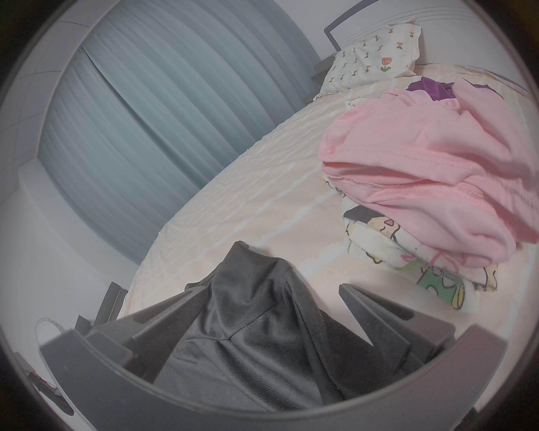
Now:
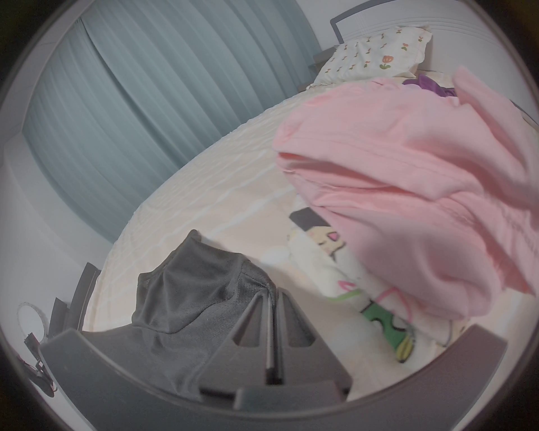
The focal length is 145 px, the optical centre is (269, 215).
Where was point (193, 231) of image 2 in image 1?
[238, 242]
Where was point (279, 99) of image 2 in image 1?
[288, 113]
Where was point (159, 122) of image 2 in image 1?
[177, 146]
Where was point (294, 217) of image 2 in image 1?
[350, 215]
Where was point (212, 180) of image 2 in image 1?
[244, 195]
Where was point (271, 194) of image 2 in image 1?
[313, 200]
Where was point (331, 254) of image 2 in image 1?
[391, 236]
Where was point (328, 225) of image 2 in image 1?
[383, 215]
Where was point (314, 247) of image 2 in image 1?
[376, 233]
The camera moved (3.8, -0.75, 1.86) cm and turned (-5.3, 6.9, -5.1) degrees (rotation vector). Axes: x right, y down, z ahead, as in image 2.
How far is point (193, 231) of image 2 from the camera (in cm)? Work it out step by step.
Same point in image 1: (238, 242)
Lens distortion: too large to triangulate
Estimated depth ≈ 20.5 cm
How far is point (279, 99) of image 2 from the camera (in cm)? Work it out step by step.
Same point in image 1: (288, 113)
Lens distortion: too large to triangulate
Estimated depth ≈ 102.2 cm
